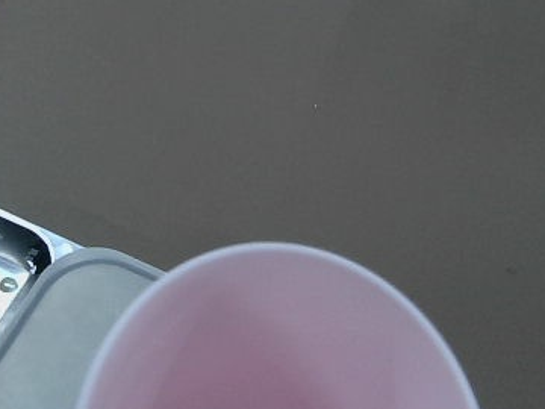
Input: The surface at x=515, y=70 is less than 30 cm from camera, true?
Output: Nope.
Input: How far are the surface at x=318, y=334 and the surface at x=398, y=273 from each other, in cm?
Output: That's roughly 13.7 cm.
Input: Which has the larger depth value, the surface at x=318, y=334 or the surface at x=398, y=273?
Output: I think the surface at x=398, y=273.
